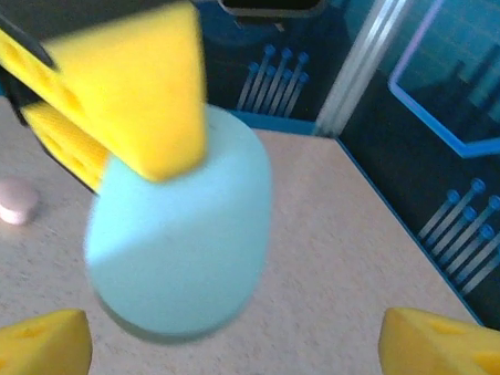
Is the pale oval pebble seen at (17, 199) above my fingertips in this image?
Yes.
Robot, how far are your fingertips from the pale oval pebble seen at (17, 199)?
The distance from the fingertips to the pale oval pebble seen at (17, 199) is 0.43 m.
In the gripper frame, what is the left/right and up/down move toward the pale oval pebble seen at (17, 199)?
The sideways and vertical offset from the gripper's axis to the pale oval pebble seen at (17, 199) is 0.23 m left and 0.16 m down.
